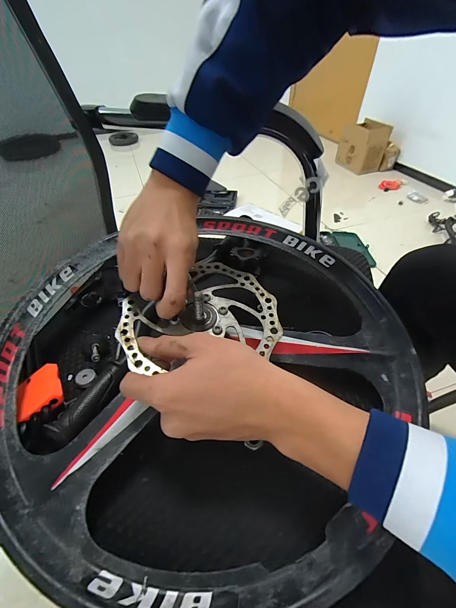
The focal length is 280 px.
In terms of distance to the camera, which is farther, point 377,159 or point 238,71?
point 377,159

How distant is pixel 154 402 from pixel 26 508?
12.3cm

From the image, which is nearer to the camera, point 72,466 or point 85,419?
point 72,466

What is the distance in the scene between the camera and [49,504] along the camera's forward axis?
0.20 metres

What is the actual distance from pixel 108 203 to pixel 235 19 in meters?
0.40

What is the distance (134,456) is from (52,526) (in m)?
0.07

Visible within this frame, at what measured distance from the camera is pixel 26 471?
208 millimetres

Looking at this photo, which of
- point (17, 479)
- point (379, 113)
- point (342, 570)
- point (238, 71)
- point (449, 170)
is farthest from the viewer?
point (379, 113)

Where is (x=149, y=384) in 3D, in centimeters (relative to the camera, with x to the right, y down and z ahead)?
(-5.7, 5.7, 19.7)

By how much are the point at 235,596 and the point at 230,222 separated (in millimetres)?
385

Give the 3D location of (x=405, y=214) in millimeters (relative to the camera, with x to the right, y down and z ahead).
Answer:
(889, -458, 1469)

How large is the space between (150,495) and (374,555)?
6.34 inches

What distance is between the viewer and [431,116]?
145.4cm

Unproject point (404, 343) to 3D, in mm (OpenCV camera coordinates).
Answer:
(173, 39, 289)

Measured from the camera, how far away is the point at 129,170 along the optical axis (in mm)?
2005

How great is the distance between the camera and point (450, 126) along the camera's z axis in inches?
55.11

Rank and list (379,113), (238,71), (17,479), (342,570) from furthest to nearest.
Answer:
1. (379,113)
2. (238,71)
3. (17,479)
4. (342,570)

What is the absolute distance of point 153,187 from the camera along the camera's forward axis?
26.6 centimetres

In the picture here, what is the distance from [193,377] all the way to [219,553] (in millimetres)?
128

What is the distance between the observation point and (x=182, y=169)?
0.851 feet

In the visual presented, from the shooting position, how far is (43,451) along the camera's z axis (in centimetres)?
25.2

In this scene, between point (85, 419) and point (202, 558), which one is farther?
point (85, 419)

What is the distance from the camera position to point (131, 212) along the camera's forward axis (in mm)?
259
